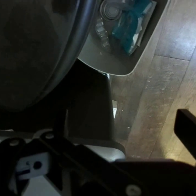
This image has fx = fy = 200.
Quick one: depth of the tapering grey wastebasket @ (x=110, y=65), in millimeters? Estimated at 677 mm.
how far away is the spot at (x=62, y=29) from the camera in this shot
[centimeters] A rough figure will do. Close to 27 cm.
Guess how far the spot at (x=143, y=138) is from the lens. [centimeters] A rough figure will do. I'd estimate 112 cm.
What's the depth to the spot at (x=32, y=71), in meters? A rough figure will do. 0.31 m or so.
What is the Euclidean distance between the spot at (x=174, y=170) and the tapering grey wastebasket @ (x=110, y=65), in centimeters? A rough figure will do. approx 60 cm
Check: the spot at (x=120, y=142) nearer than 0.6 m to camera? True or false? False.
